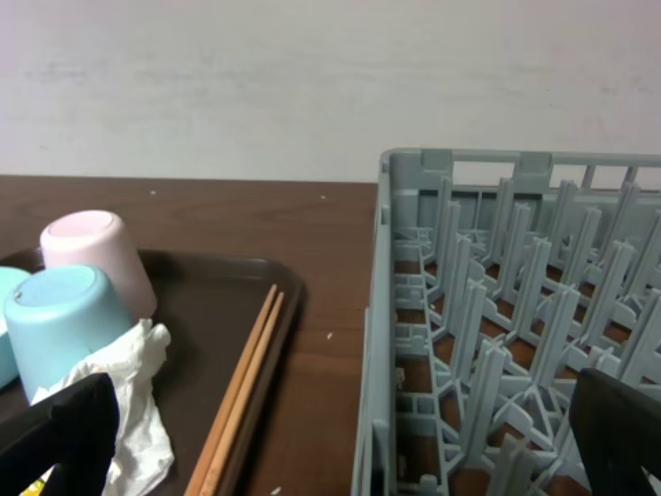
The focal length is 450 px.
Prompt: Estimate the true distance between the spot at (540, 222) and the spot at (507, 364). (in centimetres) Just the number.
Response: 16.7

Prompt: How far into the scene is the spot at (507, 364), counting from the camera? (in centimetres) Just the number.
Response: 29.8

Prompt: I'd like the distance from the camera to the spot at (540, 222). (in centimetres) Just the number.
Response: 40.7

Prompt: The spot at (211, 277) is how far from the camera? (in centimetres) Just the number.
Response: 42.0

